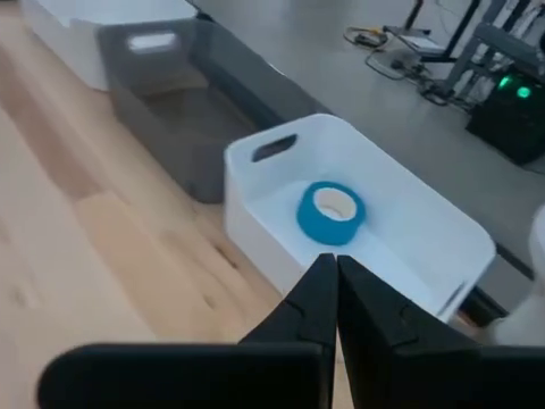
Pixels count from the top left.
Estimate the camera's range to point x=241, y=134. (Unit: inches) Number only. 17.1
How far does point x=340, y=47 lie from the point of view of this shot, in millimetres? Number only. 2989
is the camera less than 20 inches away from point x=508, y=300 Yes.
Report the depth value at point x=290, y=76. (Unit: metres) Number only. 2.432
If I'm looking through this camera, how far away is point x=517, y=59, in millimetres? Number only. 2229
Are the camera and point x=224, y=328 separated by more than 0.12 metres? Yes.
